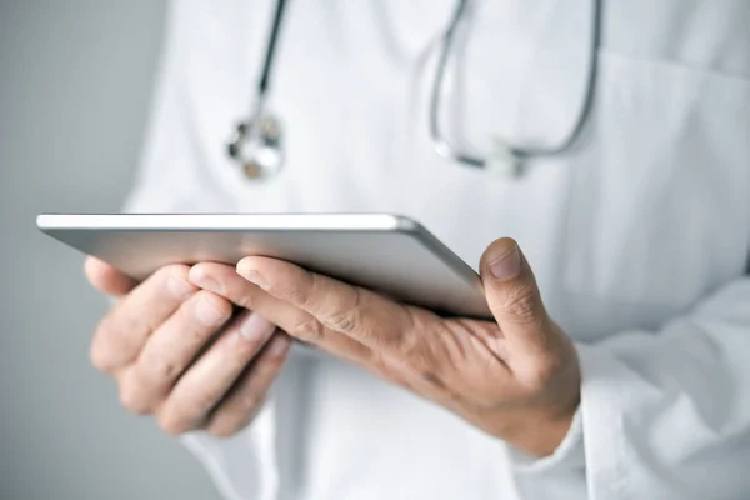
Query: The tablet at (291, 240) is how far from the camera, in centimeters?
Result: approximately 52 centimeters
